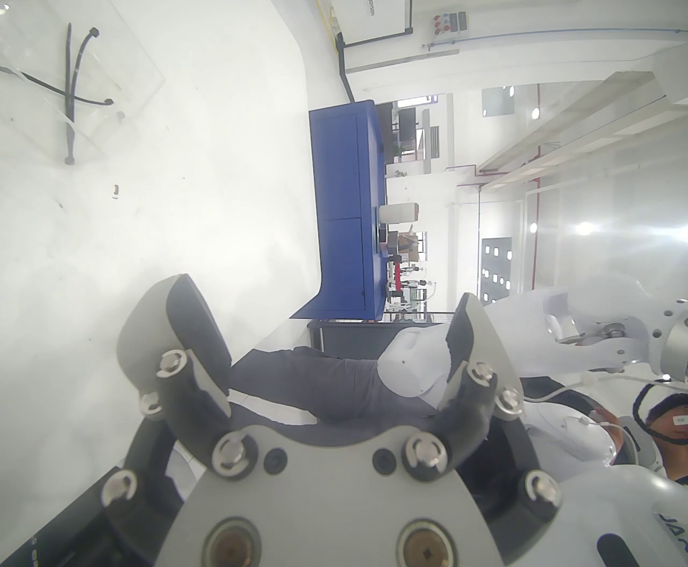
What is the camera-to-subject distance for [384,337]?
7.541 ft

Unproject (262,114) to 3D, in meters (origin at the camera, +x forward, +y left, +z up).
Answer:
(0.423, 0.121, 0.284)

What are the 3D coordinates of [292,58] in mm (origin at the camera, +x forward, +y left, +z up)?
(545, 92, 496)

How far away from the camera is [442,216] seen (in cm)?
678.7

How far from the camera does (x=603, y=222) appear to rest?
4224 millimetres

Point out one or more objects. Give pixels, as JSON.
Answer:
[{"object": "clear sheet", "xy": [129, 70]}]

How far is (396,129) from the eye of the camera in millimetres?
5681

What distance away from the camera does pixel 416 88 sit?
160.35 inches

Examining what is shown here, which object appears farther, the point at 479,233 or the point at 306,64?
the point at 479,233

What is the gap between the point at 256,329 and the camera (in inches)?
15.92

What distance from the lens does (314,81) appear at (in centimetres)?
280.8

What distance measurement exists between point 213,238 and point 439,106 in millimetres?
7021

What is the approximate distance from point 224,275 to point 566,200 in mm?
6955

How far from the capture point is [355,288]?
777mm

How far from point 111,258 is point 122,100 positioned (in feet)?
0.437

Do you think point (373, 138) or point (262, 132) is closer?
point (262, 132)

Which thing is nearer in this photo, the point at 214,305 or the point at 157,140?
the point at 157,140

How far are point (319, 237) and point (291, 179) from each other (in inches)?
8.38
